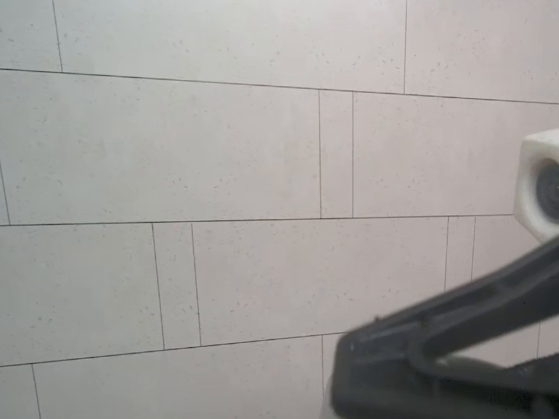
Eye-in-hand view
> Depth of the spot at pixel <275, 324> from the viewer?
52.7 centimetres
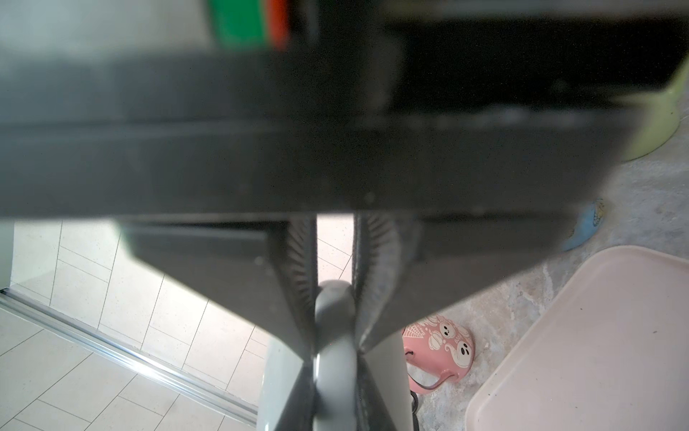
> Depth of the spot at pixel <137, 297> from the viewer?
61.4 centimetres
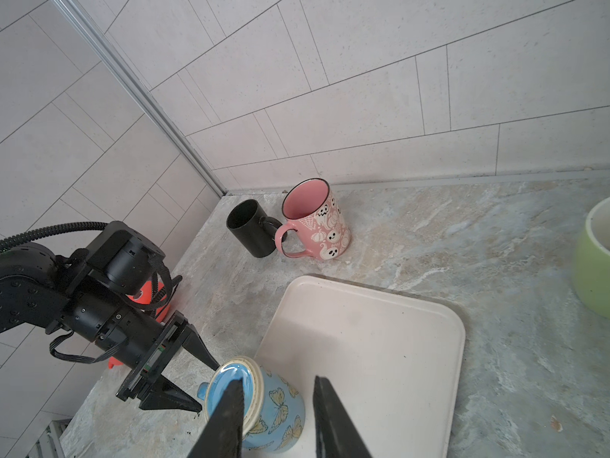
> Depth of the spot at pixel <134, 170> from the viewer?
68.4 centimetres
